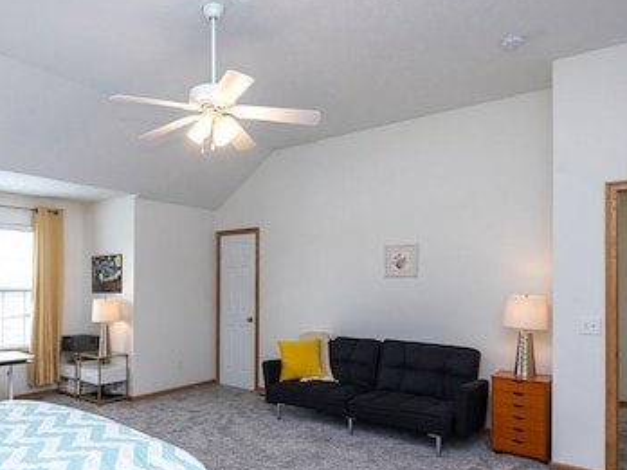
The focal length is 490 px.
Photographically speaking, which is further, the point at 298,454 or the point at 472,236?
the point at 472,236

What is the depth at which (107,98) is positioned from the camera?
413 centimetres

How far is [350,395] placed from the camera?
463cm

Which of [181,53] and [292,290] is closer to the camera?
[181,53]

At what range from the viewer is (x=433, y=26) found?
3542mm

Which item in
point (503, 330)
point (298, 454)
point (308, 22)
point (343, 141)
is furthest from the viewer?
point (343, 141)

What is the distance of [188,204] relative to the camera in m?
6.40

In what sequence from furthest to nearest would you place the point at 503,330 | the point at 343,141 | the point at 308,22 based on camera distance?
the point at 343,141, the point at 503,330, the point at 308,22

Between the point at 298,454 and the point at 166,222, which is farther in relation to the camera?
the point at 166,222

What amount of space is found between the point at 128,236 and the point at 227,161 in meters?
1.52

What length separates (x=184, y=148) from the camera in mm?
5290

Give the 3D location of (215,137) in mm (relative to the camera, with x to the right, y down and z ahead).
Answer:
(-605, -576, 2953)

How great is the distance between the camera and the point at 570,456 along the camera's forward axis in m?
3.91

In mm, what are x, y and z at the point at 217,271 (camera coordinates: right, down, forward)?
(-1379, 514, 6764)

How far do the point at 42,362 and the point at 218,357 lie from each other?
2.35 m

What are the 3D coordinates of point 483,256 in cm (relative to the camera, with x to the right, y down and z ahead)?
(155, 24, 509)

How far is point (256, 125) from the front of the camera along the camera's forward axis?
533cm

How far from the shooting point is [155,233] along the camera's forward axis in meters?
5.94

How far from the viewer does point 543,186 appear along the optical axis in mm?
4880

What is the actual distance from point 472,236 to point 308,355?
6.54 ft

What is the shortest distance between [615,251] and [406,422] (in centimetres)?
195

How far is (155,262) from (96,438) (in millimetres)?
4059

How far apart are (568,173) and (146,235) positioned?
424 cm
